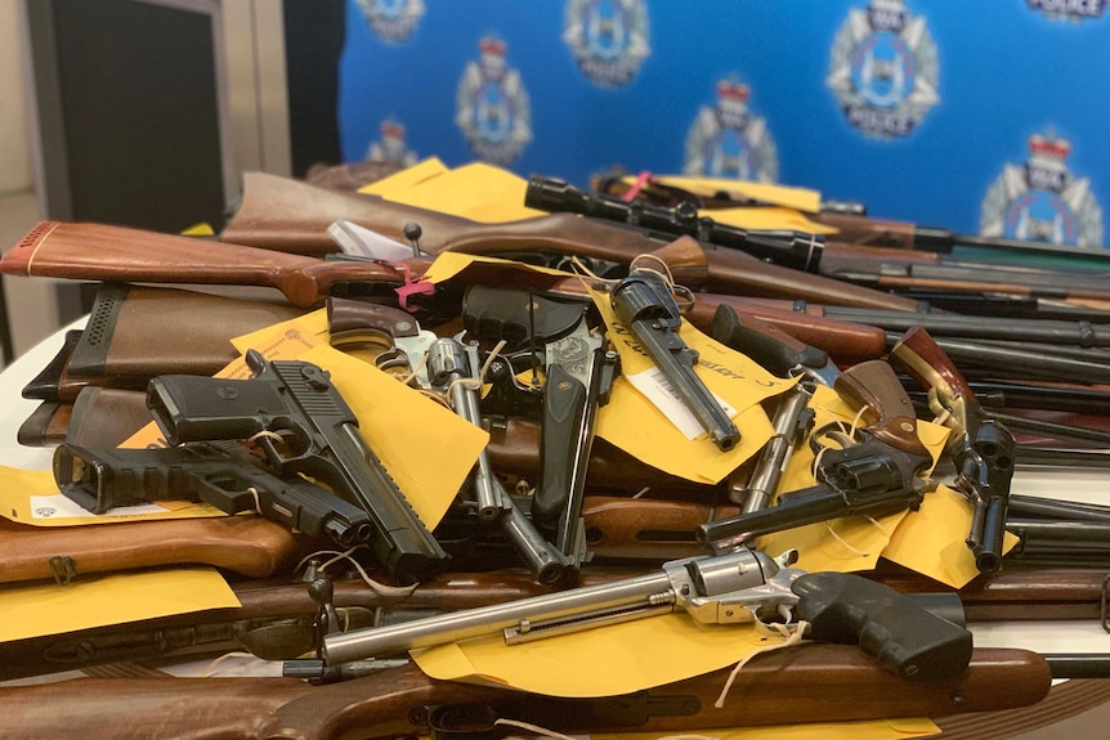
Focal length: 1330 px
Q: Can you tell me which is farther away, the silver revolver barrel or the yellow envelope at (661, 433)?
1. the silver revolver barrel
2. the yellow envelope
A: 2
Q: Can you tell me which is farther away, the yellow paper tag at (460, 192) or the rifle at (555, 234)?
1. the rifle
2. the yellow paper tag
A: 2
Q: Can you tell me which is farther away, the wooden revolver grip at (882, 404) or the pistol grip at (882, 626)?
1. the wooden revolver grip
2. the pistol grip
A: 1
Q: Can you tell me which is farther away, the spot at (894, 198) or the spot at (893, 415)?
1. the spot at (894, 198)
2. the spot at (893, 415)
A: 1
Q: Can you tell me which is farther away, the spot at (850, 547) or the spot at (242, 333)?
1. the spot at (850, 547)
2. the spot at (242, 333)
A: 2
Q: Next, the distance between the wooden revolver grip at (882, 404) and the rifle at (555, 234).
1. 187.0 cm
2. 403.5 cm
3. 40.2 cm
4. 86.7 cm
A: 3
